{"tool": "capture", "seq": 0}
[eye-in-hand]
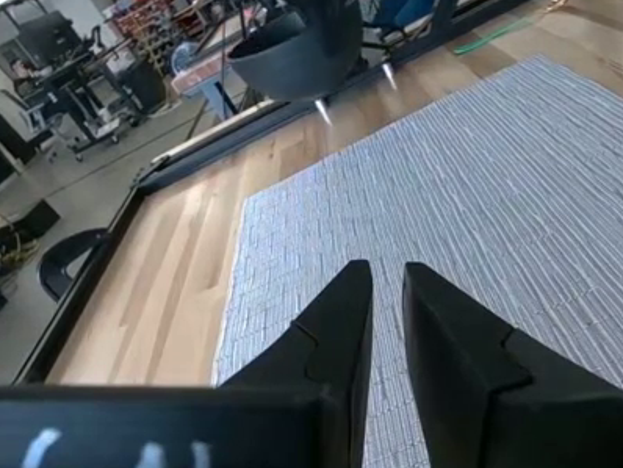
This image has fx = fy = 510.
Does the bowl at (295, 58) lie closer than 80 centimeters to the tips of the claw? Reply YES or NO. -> YES.
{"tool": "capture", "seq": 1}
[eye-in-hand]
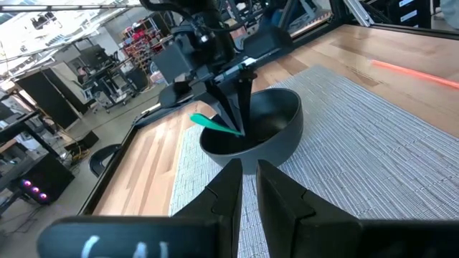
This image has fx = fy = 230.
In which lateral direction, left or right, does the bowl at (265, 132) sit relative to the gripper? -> Right.
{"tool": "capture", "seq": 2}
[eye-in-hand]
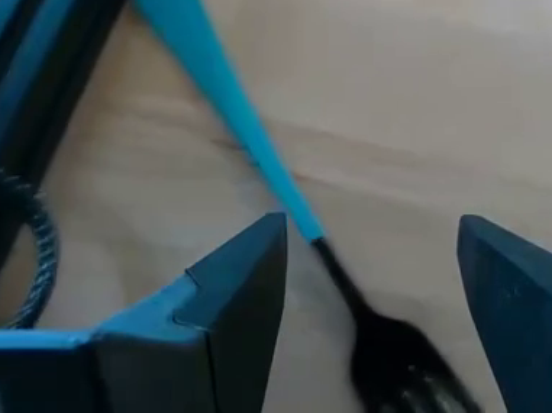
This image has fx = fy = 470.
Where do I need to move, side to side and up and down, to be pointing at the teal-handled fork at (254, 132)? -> 3.3 centimeters to the left; 1.8 centimeters up.
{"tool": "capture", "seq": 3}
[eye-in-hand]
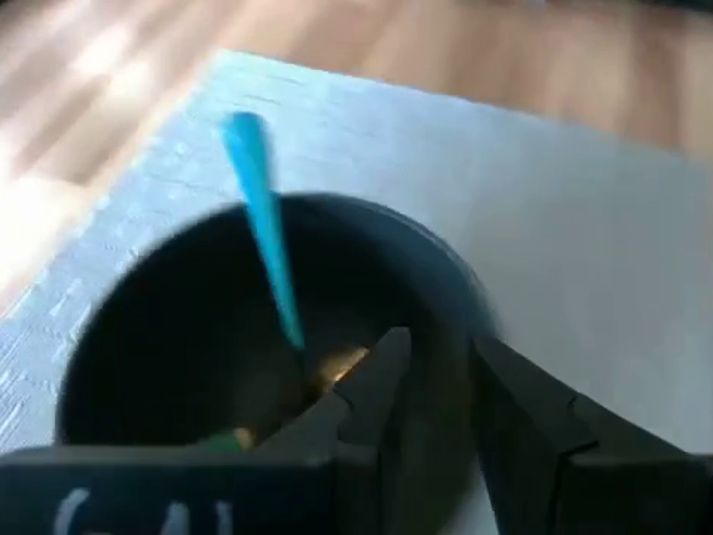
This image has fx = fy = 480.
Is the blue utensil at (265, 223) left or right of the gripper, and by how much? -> 6.5 centimeters to the left.
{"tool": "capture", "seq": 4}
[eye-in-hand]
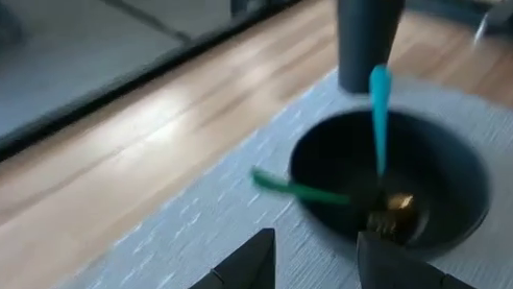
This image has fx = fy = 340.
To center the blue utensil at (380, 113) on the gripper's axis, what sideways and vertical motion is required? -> 6.7 centimeters to the right; 1.6 centimeters up.
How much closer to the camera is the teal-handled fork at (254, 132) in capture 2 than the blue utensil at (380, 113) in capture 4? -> 17.1 centimeters.
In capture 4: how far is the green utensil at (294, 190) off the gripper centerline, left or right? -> 0.8 centimeters to the left.
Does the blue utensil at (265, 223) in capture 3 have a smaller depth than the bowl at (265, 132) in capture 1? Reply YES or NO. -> YES.
